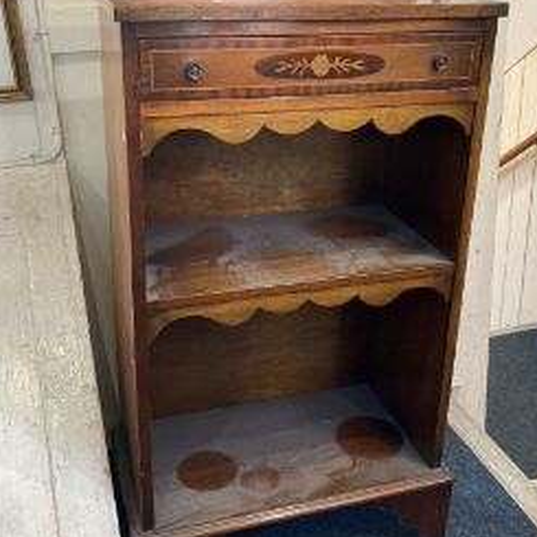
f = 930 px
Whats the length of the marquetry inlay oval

roughly 0.17 metres

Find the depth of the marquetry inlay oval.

roughly 1.24 metres

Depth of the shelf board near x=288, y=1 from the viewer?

roughly 1.23 metres

